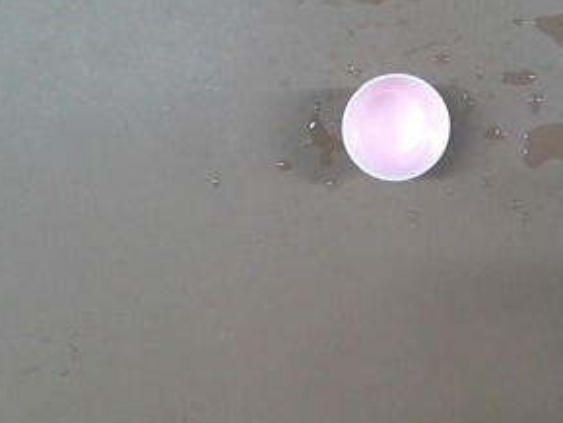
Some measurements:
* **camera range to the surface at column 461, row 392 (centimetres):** 64.6
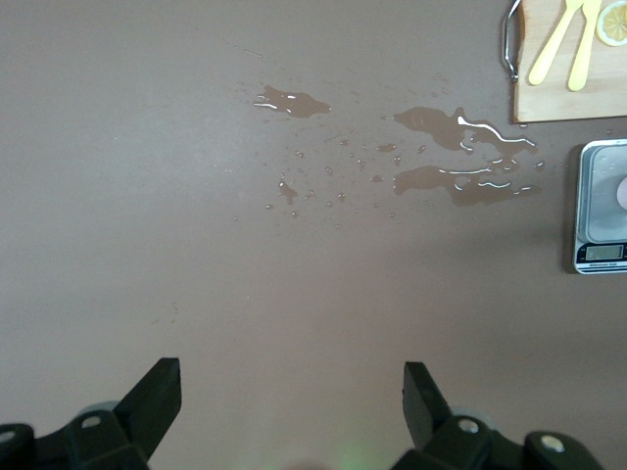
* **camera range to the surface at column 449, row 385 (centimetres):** 65.7
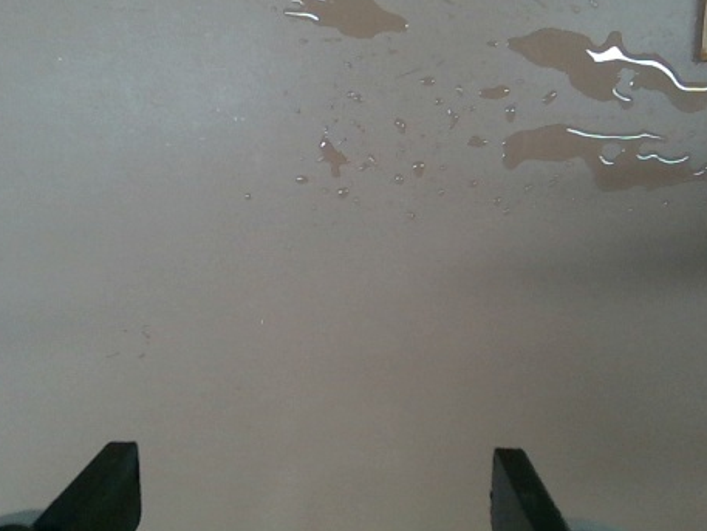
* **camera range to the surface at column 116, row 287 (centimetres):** 63.7
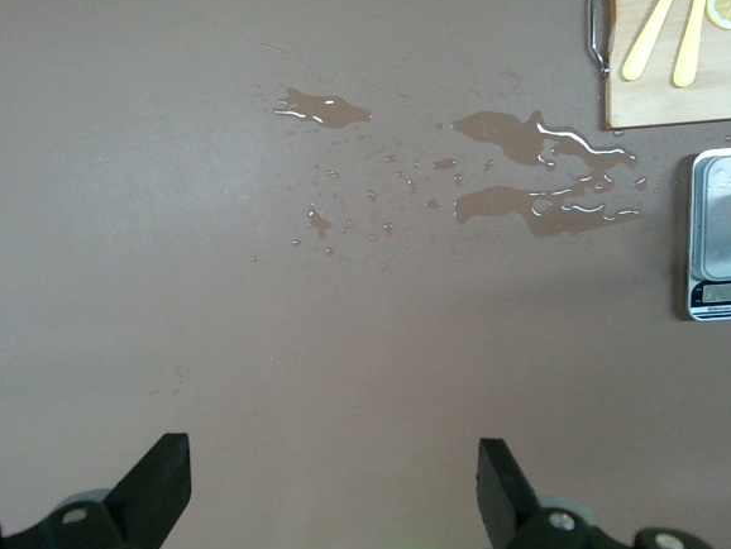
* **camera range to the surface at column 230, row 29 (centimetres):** 57.3
